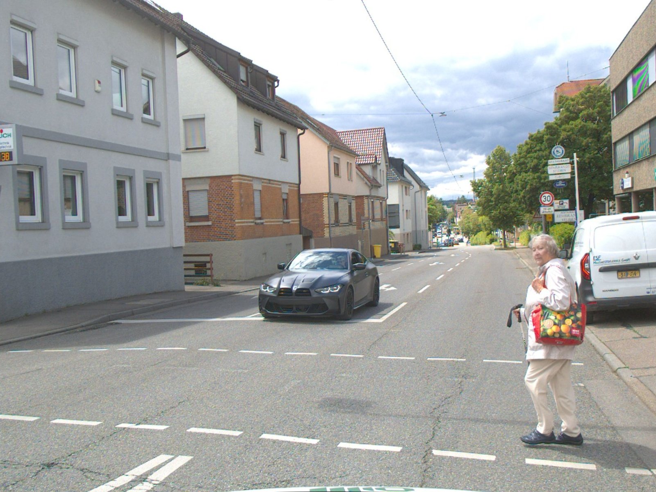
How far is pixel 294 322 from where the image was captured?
13.1m

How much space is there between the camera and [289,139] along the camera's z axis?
115 ft

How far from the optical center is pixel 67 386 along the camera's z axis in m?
7.51

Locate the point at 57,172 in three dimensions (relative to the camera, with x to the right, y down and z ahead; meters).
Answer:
(-6.73, -1.73, 16.43)

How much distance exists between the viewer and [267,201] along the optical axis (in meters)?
31.5

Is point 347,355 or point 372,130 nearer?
point 347,355

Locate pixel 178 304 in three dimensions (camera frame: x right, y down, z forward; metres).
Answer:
(-4.11, 1.54, 18.23)

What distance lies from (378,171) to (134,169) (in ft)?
136

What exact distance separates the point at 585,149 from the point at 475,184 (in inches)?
1172

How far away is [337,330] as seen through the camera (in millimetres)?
11989

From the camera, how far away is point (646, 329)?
10349 millimetres

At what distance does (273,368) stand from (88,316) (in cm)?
810

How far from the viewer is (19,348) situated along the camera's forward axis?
1152 centimetres

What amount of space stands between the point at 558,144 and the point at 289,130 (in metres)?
19.3

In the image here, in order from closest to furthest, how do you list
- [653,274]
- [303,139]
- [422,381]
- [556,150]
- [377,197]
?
[422,381]
[653,274]
[556,150]
[303,139]
[377,197]

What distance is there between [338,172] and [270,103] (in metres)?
13.9

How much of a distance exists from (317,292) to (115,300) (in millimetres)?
7932

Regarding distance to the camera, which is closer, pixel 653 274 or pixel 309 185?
pixel 653 274

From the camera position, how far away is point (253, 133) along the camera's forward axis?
98.1 feet

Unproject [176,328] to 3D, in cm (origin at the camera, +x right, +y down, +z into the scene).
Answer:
(-294, 152, 1287)

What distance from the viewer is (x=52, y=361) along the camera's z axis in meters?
9.56

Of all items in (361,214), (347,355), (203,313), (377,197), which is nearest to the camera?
(347,355)

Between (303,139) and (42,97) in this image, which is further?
(303,139)
